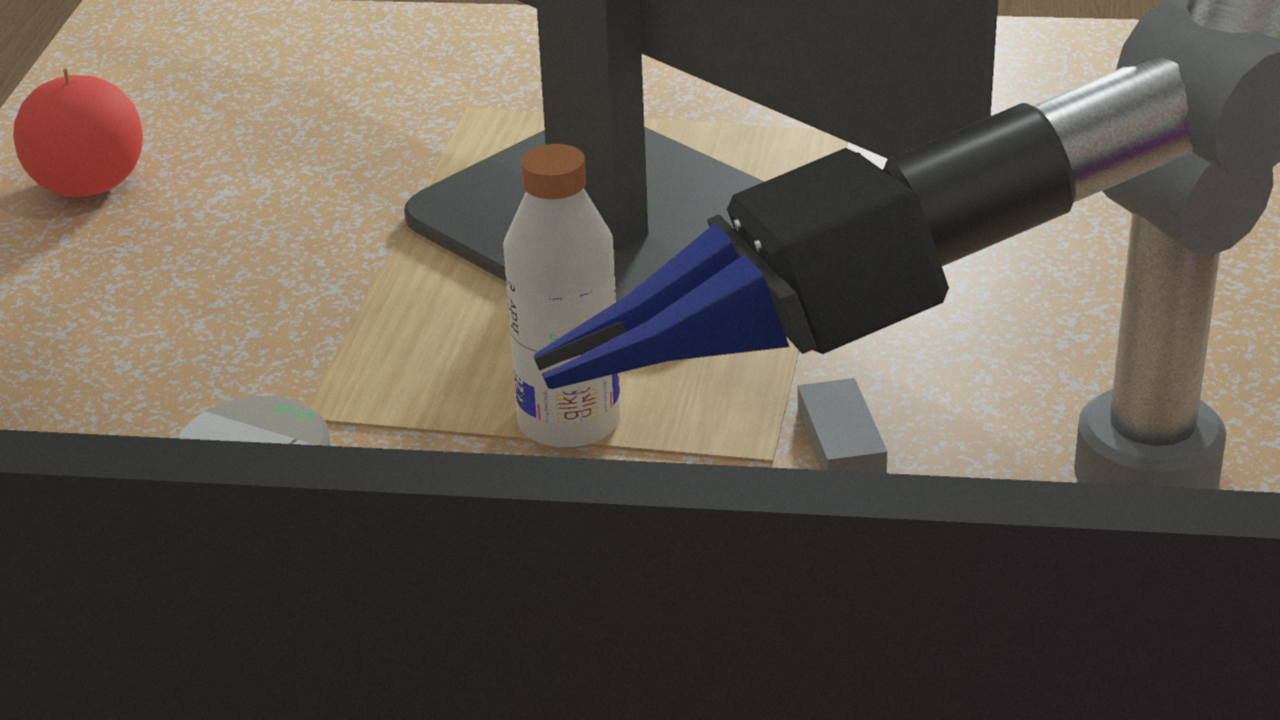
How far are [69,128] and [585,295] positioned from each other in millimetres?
395

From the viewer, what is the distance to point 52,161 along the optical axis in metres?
1.286

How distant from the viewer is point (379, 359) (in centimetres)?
117.0

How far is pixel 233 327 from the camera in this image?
1204 millimetres

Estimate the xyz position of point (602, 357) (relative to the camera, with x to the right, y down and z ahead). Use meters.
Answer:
(-0.014, -0.001, 0.814)

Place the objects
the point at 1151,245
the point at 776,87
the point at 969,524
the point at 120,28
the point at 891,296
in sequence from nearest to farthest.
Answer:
the point at 969,524
the point at 891,296
the point at 1151,245
the point at 776,87
the point at 120,28

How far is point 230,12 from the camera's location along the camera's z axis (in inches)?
60.34

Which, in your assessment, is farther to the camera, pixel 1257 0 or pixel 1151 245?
pixel 1151 245

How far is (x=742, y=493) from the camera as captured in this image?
60.8 cm

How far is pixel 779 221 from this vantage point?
817 millimetres

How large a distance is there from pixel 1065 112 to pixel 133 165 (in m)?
0.672

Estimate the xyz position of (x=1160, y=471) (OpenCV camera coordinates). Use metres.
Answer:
(0.242, 0.052, 1.022)

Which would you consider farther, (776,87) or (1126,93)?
(776,87)

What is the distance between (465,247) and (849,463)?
290 millimetres

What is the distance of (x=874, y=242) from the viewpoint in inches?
31.49

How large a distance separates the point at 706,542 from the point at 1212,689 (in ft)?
0.486

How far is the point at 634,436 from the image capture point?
3.629 feet
